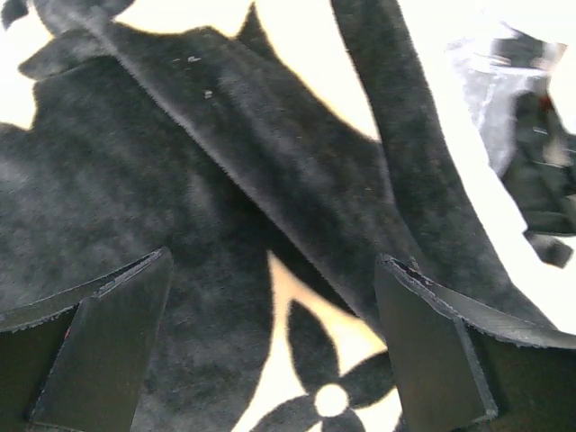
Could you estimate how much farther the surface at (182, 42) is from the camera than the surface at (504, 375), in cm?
10.5
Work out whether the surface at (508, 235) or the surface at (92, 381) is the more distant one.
surface at (508, 235)
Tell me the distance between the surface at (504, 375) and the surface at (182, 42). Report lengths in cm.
17.5
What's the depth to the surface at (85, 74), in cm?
18.7
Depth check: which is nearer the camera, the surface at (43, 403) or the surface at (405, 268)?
surface at (43, 403)
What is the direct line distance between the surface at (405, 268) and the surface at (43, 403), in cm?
10.6
